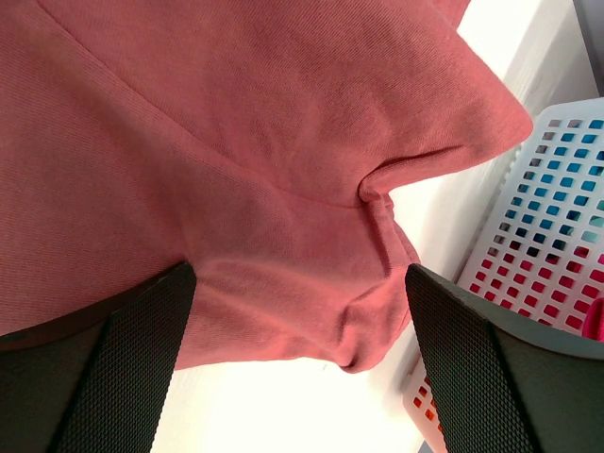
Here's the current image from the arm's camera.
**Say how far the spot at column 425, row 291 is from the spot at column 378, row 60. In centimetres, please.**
8.2 centimetres

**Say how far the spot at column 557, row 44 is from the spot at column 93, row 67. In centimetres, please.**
32.3 centimetres

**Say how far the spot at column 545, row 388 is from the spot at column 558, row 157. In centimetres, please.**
25.1 centimetres

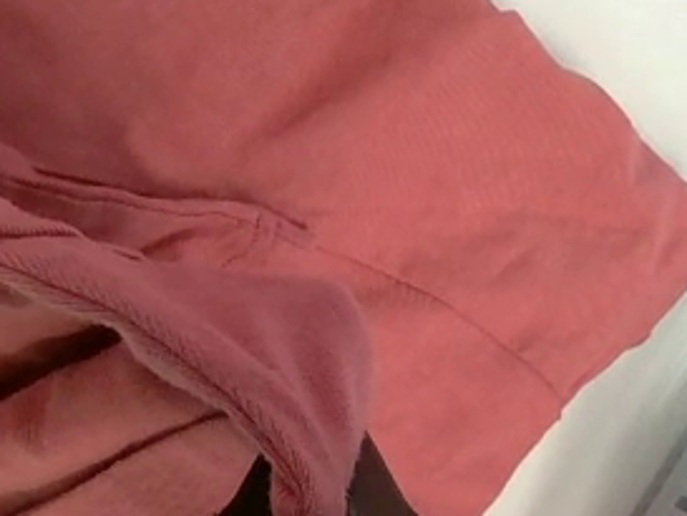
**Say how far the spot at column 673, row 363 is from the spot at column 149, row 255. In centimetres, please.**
25.1 centimetres

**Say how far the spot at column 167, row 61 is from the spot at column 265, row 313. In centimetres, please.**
11.1 centimetres

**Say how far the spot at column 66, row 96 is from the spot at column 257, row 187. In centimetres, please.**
5.6 centimetres

